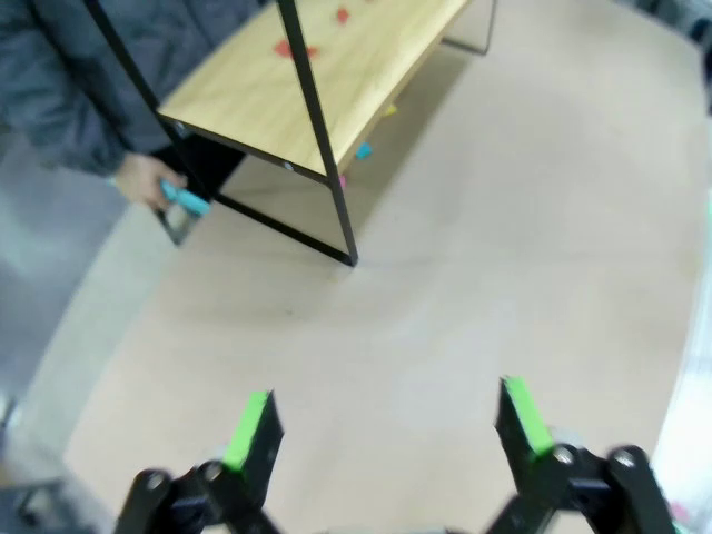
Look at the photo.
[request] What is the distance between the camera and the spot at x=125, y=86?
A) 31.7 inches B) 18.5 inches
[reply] B
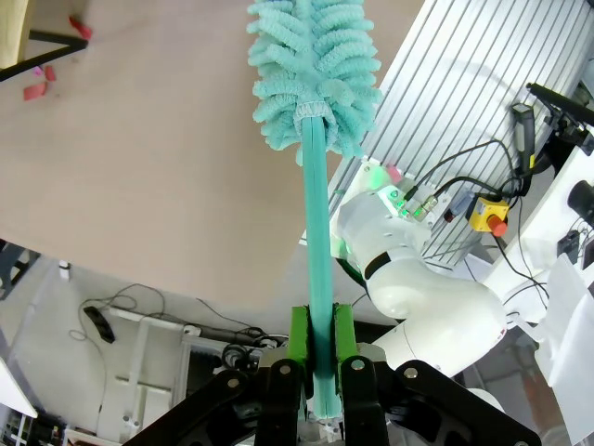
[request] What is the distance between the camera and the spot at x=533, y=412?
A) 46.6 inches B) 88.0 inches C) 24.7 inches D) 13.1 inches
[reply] B
